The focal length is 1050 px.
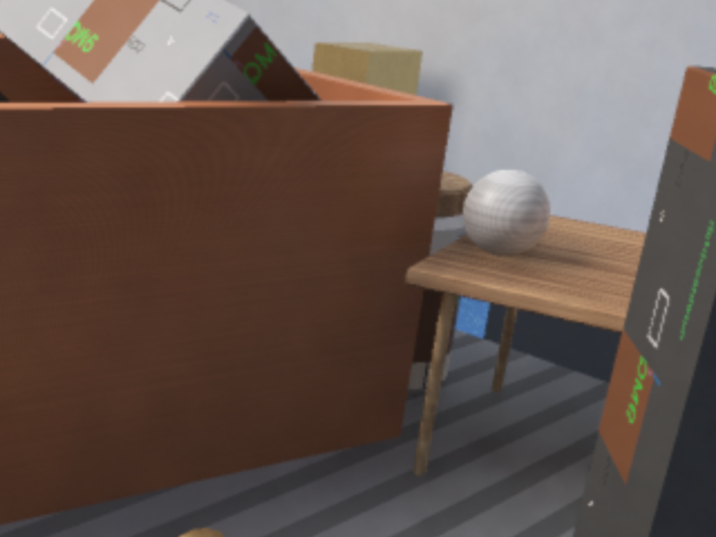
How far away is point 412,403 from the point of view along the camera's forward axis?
23.39 inches

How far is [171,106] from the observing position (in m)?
0.412

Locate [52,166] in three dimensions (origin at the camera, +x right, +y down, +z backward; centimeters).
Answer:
(-11.4, -3.8, -38.5)

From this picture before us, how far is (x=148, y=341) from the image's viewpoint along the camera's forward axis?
433mm

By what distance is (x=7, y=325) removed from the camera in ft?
1.279

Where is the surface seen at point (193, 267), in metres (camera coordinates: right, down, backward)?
(-0.070, 0.000, -0.437)

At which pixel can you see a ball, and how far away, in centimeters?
(506, 213), 48.9 centimeters

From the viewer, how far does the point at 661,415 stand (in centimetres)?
30.6

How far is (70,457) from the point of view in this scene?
42.4cm

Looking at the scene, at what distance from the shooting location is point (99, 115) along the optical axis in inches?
15.41

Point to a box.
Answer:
[124,21]

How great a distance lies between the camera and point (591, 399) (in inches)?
25.02
